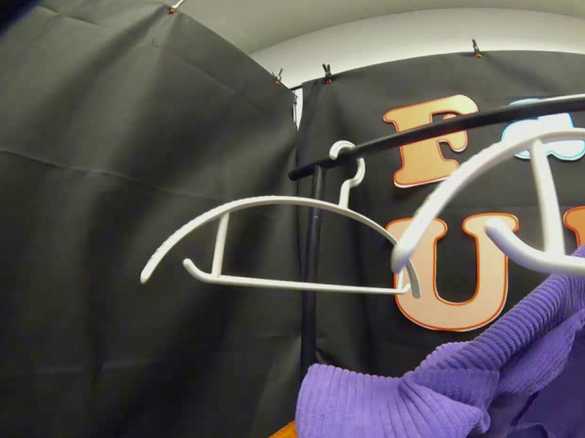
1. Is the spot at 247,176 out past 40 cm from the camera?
yes
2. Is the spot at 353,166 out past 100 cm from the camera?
no
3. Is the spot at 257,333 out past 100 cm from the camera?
no
